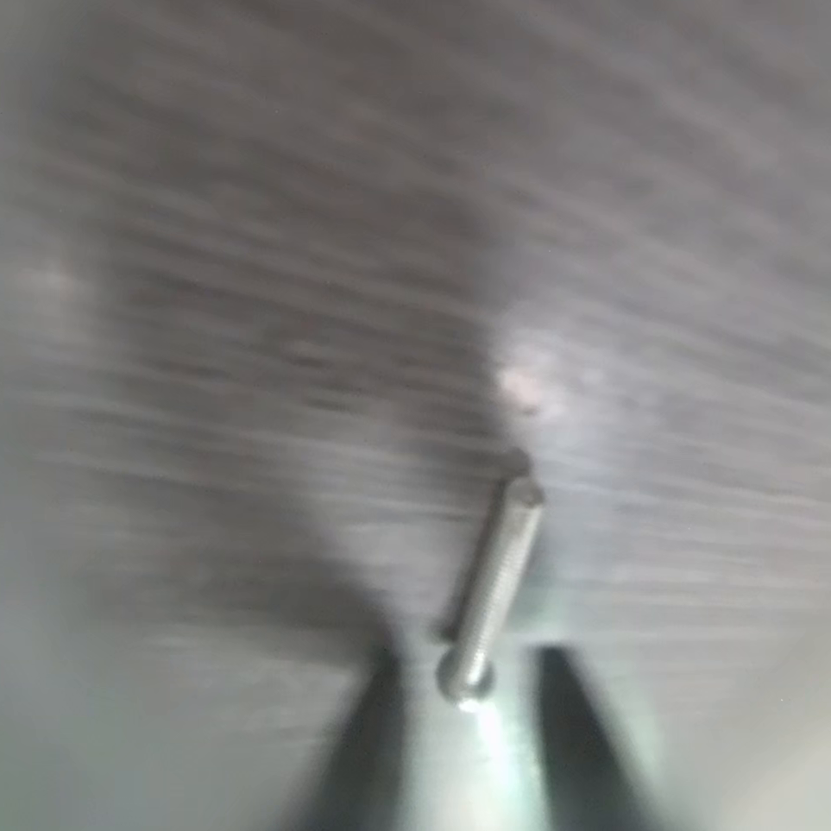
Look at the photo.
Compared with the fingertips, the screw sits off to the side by 0.2 cm right.
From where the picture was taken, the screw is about 9.3 cm away.
